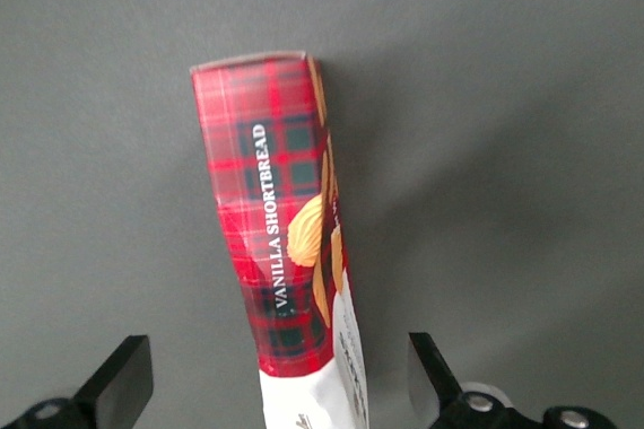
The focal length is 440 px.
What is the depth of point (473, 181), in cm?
25.5
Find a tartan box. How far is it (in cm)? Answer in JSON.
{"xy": [263, 125], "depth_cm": 14.8}
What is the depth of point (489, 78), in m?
0.24
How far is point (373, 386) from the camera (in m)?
0.29
